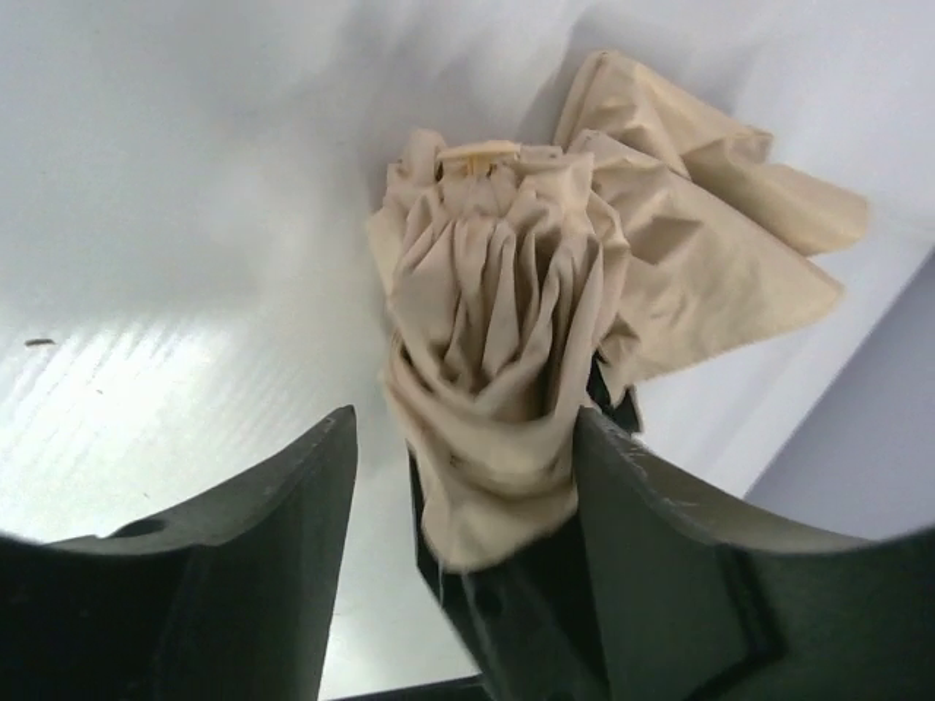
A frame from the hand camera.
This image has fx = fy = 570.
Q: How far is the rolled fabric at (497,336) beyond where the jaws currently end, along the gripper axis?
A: Approximately 0.010 m.
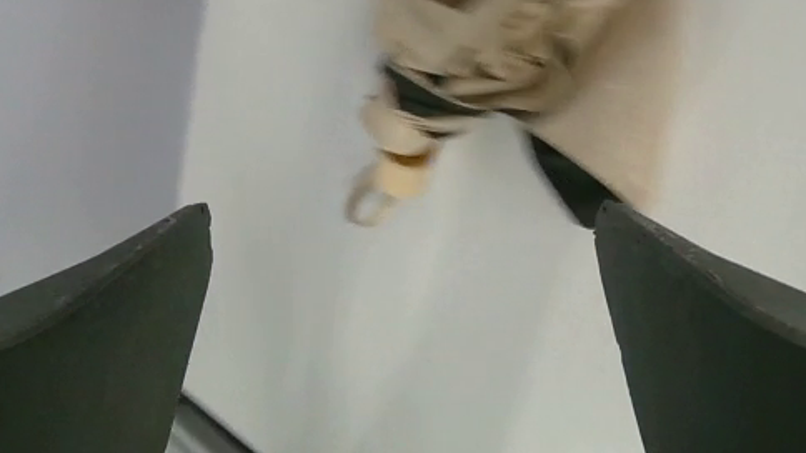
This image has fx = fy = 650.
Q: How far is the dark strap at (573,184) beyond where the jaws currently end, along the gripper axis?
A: Approximately 0.085 m.
